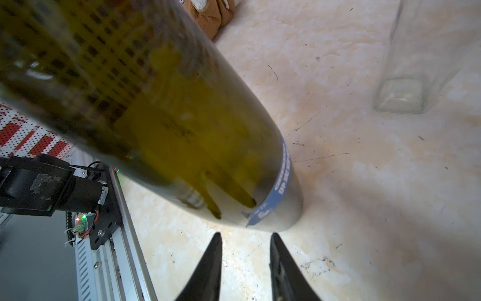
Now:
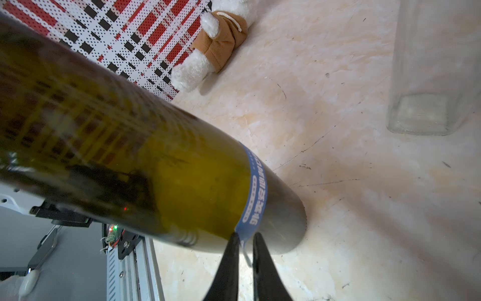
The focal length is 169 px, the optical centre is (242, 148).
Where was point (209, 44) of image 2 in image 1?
[196, 16]
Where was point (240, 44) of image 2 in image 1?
[226, 23]
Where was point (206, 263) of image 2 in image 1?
[199, 242]
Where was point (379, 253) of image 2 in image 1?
[367, 215]
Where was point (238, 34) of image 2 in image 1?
[225, 11]
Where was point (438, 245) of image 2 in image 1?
[414, 203]
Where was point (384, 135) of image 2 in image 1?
[370, 114]
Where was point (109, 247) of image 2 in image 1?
[77, 238]
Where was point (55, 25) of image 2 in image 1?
out of view
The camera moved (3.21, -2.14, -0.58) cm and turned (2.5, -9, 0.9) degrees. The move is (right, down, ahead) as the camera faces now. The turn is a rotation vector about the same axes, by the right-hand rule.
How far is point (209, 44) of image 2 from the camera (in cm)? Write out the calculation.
In image 1: (196, 16)
Lens distortion: small, but non-square pixels can throw off triangulation
Depth by eye ≈ 41.9 cm
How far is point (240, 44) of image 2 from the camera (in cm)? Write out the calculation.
In image 1: (226, 23)
Lens distortion: small, but non-square pixels can throw off triangulation
Depth by eye ≈ 48.2 cm
